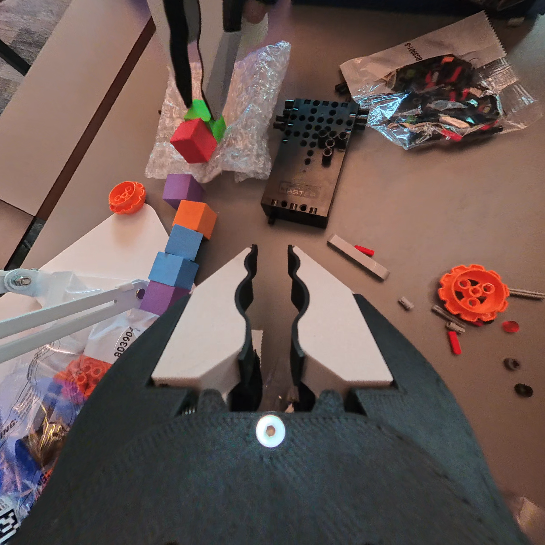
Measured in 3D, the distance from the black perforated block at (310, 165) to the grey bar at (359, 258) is 9 centimeters.
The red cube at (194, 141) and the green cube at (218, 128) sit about 3 centimeters from each other.
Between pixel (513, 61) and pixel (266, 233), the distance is 26 centimeters.
